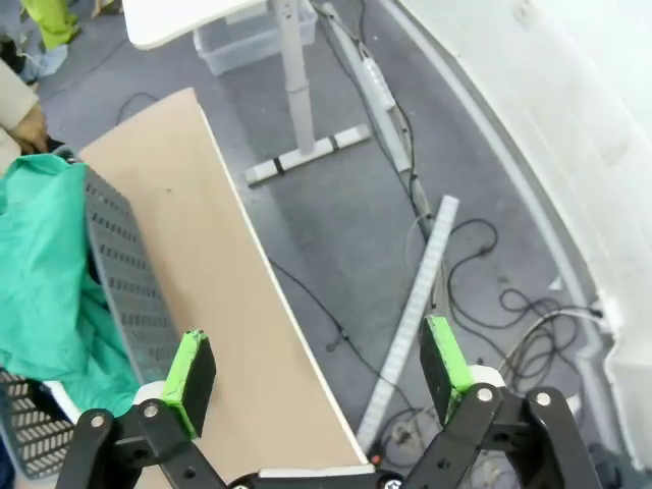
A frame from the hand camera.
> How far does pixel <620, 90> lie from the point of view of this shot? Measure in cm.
69.9 cm.
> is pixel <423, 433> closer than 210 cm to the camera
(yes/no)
Yes.
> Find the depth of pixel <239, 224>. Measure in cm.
40.6 cm.
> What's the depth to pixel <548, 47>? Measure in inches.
34.5 in.
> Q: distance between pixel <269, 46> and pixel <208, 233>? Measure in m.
1.351 m.
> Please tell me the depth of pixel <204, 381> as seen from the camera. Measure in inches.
4.8 in.
